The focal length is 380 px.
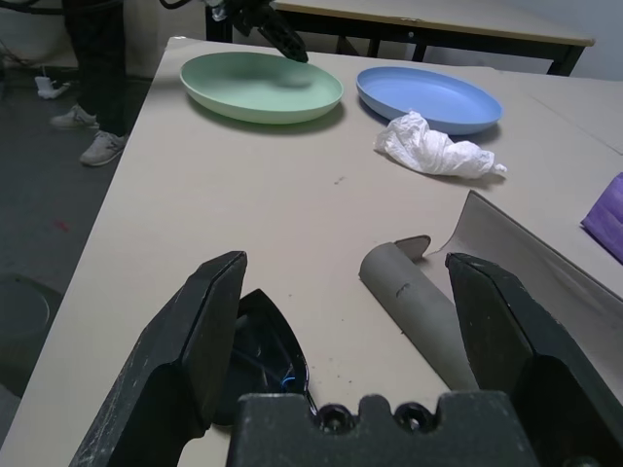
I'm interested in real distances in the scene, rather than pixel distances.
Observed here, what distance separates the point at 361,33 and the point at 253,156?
84.5cm

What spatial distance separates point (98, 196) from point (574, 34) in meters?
1.71

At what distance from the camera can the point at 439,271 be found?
0.26 metres

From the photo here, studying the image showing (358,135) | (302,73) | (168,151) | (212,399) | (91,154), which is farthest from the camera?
(91,154)

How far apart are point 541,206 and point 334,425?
1.219 feet

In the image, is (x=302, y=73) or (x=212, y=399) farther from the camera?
(x=302, y=73)

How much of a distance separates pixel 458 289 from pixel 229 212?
0.20 meters

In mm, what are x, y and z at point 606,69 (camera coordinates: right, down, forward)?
(1188, -638, 1515)

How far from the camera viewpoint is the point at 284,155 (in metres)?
0.36

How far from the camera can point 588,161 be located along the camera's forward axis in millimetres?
456

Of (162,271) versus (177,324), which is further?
(162,271)

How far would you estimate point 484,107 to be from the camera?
507 millimetres

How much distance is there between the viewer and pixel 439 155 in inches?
14.07

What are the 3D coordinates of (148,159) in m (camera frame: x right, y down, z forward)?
(-0.131, -0.059, 0.315)

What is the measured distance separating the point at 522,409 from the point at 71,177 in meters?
1.67

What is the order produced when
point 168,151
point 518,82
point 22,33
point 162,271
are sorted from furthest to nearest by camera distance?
point 22,33
point 518,82
point 168,151
point 162,271

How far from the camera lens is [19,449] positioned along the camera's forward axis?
144 mm

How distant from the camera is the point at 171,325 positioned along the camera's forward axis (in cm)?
8.4

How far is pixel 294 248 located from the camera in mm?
260

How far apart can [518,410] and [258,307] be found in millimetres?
135

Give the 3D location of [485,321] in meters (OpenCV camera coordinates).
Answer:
(0.045, 0.023, 0.097)

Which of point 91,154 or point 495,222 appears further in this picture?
point 91,154

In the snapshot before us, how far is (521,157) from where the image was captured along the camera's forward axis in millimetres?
438
